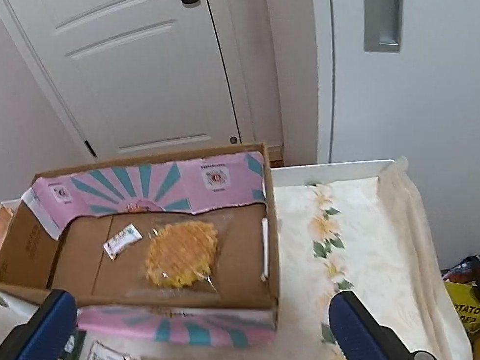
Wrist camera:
the cardboard box located at <150, 300> vs the small white sachet located at <121, 240>, which is further away
Use a full sentence. Between the cardboard box located at <150, 300> and the small white sachet located at <121, 240>, the greater distance from the camera belongs to the small white sachet.
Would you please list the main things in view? I can see an open cardboard box, a wrapped golden snack, a small white packet, a floral cover, a white door, part of a yellow bag and two dark gripper fingers.
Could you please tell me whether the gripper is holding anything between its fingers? No, it isn't.
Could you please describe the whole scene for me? An open cardboard box with pink and teal striped printing sits on a surface with a pale floral cover, holding a golden round snack in clear wrapping and a small white packet. Behind it are a white panelled door and a pale, smooth upright surface with a recessed handle. Two dark gripper fingers reach in from the bottom edge.
Edge to edge, how wide is the bagged yellow waffle located at <182, 254> in millimetres? Use a full sentence. From the image, the width of the bagged yellow waffle located at <182, 254> is estimated at 87 millimeters.
